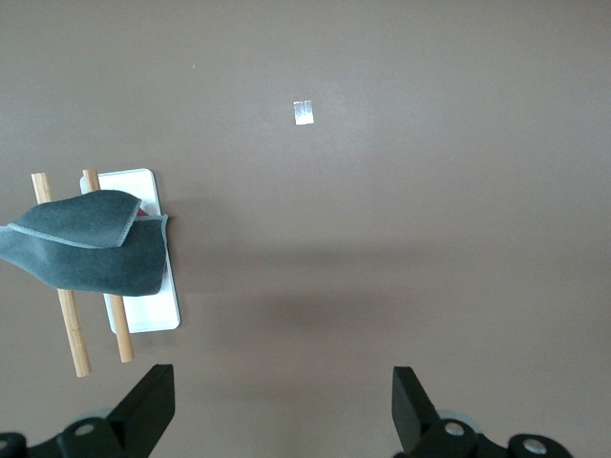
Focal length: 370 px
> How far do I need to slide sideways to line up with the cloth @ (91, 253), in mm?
241 millimetres left
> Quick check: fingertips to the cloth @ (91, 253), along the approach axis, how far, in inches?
10.3 inches
